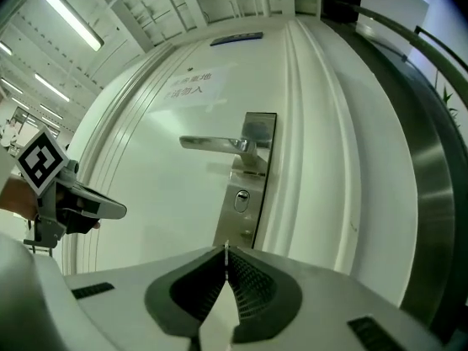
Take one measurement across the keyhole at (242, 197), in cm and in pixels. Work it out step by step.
Physical size ≈ 4.0 cm
Opposite edges: (239, 211), (244, 189)
Apparent size = √((244 - 239)² + (211 - 189)²) = 23 px
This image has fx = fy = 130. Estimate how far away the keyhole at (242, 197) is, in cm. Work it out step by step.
Depth = focal length × physical size / apparent size = 130 × 4.0 / 23 = 22.6 cm
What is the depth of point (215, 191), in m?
0.249
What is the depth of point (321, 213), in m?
0.150
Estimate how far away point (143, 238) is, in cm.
26.5
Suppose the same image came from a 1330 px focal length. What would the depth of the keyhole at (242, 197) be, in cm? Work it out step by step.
Depth = focal length × physical size / apparent size = 1330 × 4.0 / 23 = 231.3 cm
